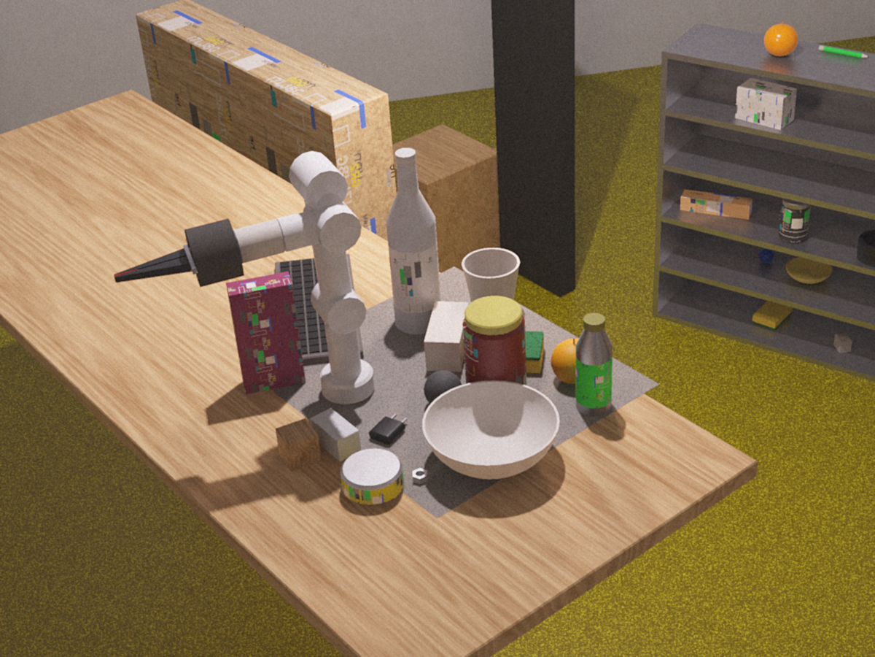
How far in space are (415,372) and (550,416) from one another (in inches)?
10.64

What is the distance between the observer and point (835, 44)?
5160 millimetres

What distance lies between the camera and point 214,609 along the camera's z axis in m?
2.87

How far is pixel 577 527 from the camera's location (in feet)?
5.75

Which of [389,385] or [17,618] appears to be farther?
[17,618]

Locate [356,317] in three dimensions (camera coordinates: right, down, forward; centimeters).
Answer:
(-11.6, -1.6, 192.9)

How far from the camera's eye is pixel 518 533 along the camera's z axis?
175.0 cm

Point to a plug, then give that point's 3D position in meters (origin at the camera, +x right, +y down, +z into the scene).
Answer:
(387, 430), at (-0.071, 0.145, 1.921)

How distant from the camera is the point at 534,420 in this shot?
6.236ft

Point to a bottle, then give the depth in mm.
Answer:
[593, 367], 1896 mm

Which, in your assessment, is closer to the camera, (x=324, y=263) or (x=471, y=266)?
(x=324, y=263)

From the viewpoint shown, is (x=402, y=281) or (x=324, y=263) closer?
(x=324, y=263)

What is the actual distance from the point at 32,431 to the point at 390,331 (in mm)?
1612

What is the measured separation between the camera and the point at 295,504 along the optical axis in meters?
1.82

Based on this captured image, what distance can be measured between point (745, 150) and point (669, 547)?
43.55 inches

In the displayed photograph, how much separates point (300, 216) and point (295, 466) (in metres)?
0.35

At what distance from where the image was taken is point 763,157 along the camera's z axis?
342.9 centimetres

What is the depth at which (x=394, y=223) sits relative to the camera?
2047mm

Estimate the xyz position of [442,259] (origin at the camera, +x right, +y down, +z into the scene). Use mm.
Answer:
(16, -196, 3840)
